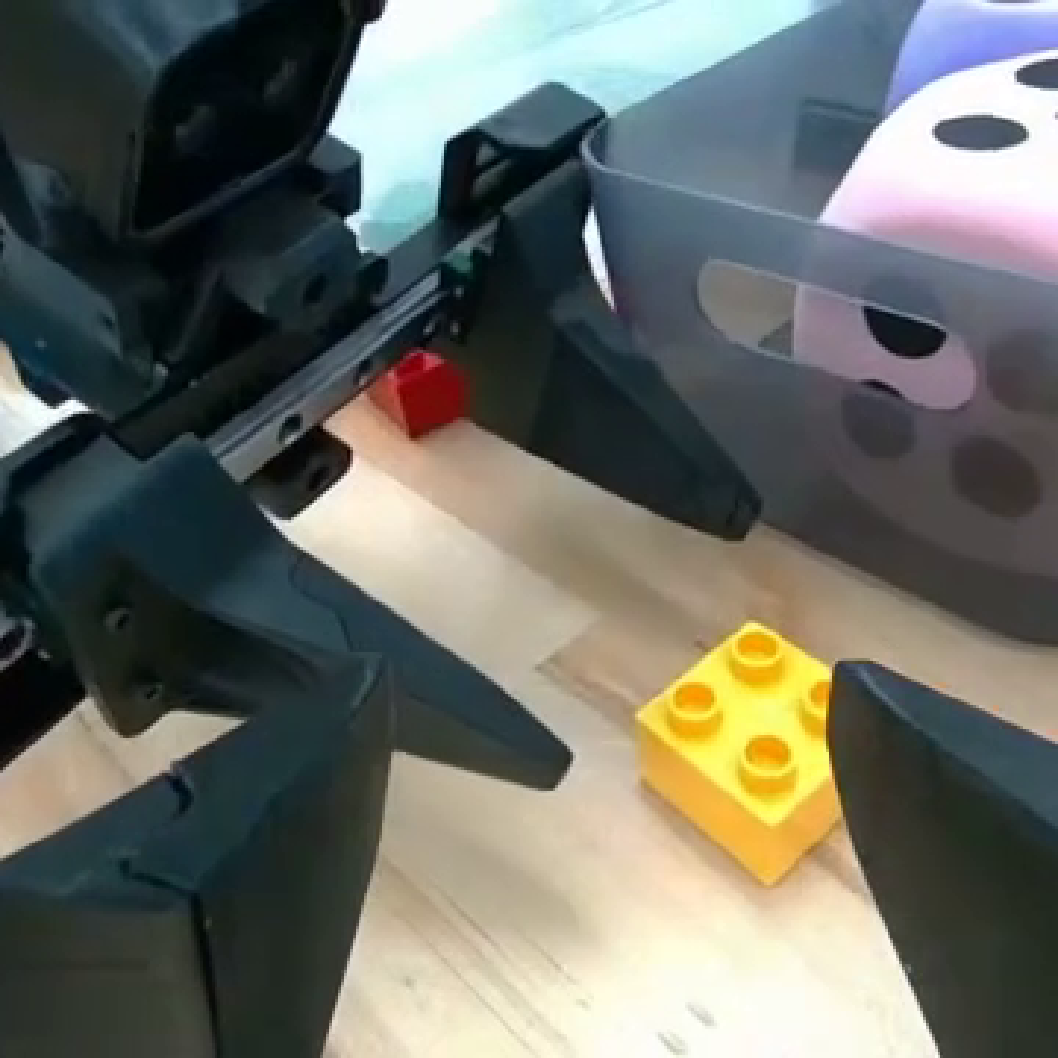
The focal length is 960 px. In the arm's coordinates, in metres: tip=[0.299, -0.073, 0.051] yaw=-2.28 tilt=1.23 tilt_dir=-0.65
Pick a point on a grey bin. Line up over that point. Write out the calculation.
Grey bin: at (994, 501)
Going straight down, the gripper lands at: (661, 972)
Offset right in the picture ≈ 0.071 m
Offset up in the picture ≈ 0.065 m
Picture right, in the arm's axes = (cos(yaw), sin(yaw)) = (cos(-2.28), sin(-2.28)) = (-0.651, -0.759)
Picture up, in the arm's axes = (-sin(yaw), cos(yaw)) = (0.759, -0.651)
Move = offset right * picture right + offset up * picture up = 0.071 * (-0.651, -0.759) + 0.065 * (0.759, -0.651) = (0.003, -0.096) m
Goal = tip + move = (0.299, -0.073) + (0.003, -0.096) = (0.302, -0.169) m
Distance to move = sqrt(0.003^2 + (-0.096)^2) = 0.096 m
Lined up to begin with (within 0.02 m)? 0.096 >= 0.02, so no
